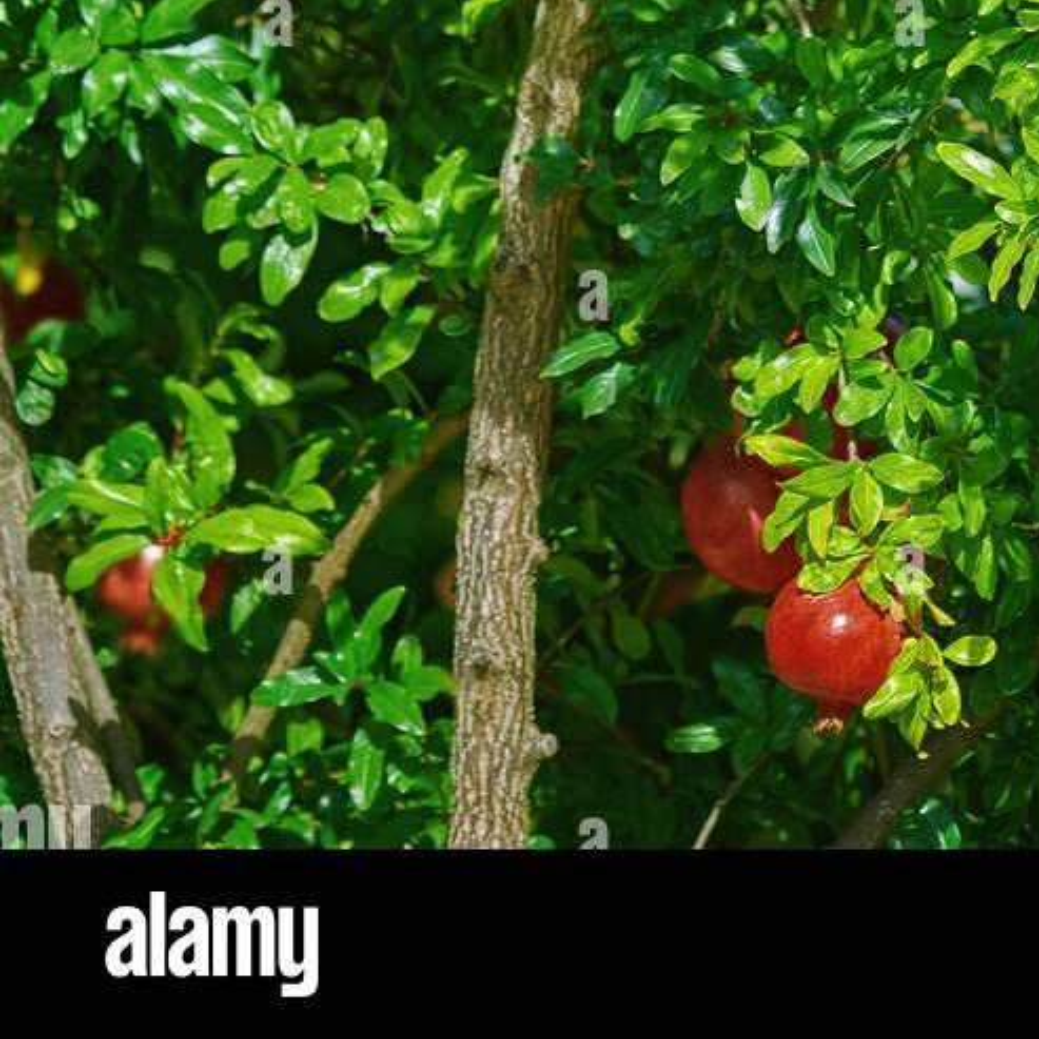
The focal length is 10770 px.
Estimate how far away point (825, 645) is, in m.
5.32
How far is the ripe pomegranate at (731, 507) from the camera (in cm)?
547.3
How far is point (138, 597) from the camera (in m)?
5.79
